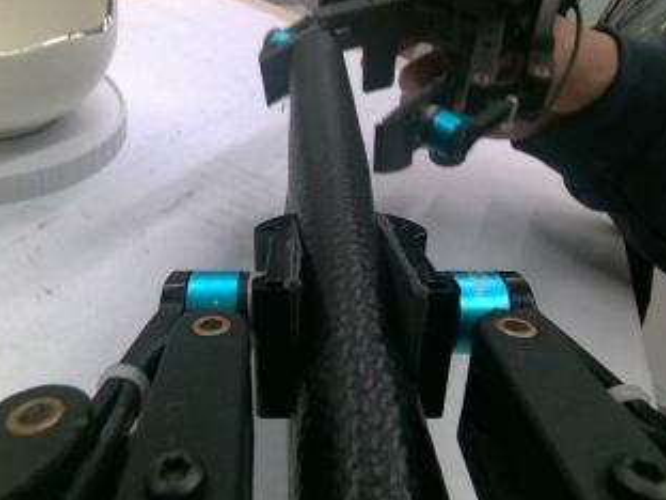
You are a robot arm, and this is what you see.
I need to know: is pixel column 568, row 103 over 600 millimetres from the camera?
no
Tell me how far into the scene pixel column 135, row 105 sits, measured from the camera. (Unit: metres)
0.304 metres
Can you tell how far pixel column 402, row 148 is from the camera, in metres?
0.177 metres
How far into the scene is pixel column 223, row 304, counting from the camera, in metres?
0.087 metres
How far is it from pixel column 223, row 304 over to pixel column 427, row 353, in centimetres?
3.8 centimetres
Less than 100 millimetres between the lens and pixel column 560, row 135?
no
